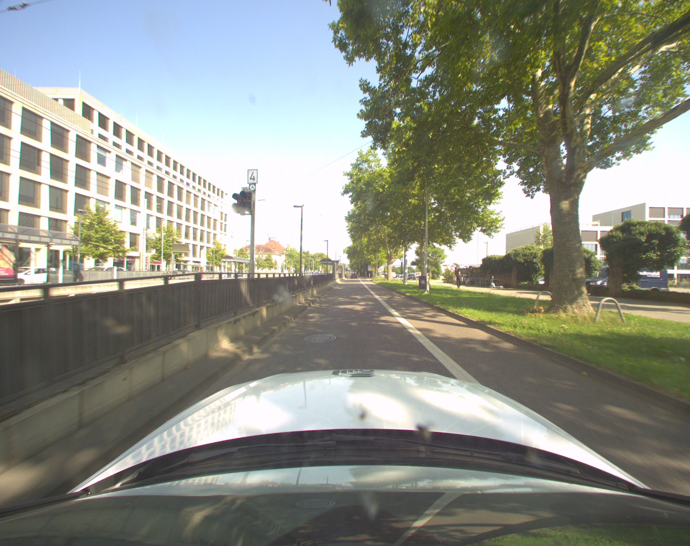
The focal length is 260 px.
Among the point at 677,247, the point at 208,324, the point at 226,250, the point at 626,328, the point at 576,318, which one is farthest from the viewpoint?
the point at 226,250

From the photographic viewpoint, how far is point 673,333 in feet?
18.9

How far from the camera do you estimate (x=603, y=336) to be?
554 centimetres

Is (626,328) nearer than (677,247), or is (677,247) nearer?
(626,328)

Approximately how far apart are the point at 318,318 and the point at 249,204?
13.7 ft

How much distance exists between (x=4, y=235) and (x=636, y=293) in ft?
104

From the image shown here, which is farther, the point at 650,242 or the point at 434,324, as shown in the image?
the point at 650,242

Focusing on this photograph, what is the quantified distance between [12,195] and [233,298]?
39.9 metres

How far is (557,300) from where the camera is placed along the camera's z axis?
801cm

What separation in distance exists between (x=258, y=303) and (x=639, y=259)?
65.2 feet

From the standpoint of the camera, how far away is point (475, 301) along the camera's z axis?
40.3 feet

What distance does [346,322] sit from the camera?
8076 millimetres

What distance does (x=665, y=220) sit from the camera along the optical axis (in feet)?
44.7

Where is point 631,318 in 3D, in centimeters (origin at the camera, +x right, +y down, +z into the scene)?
(815, 135, 748)

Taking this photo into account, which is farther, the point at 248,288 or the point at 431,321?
the point at 431,321

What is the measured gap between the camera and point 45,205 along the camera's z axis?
29.9m

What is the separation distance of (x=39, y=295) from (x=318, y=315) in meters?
12.0

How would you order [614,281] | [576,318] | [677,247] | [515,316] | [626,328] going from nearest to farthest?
[626,328]
[576,318]
[515,316]
[677,247]
[614,281]

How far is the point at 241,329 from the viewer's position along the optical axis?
5.76m

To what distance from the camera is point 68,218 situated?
32.3 metres

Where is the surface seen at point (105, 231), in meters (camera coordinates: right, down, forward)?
(-27.46, -4.48, 28.98)

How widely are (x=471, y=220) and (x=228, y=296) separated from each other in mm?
21003

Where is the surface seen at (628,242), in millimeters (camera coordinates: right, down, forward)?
(15479, -1582, 14339)
